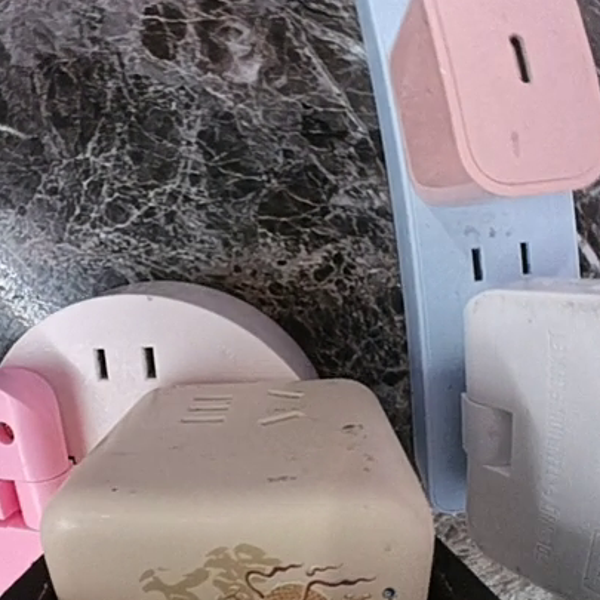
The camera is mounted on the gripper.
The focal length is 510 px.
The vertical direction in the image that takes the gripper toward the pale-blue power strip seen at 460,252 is up.
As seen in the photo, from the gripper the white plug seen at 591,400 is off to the right.
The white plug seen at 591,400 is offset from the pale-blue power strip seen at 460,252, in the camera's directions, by 1.0 cm to the right, 2.8 cm down and 3.7 cm back.
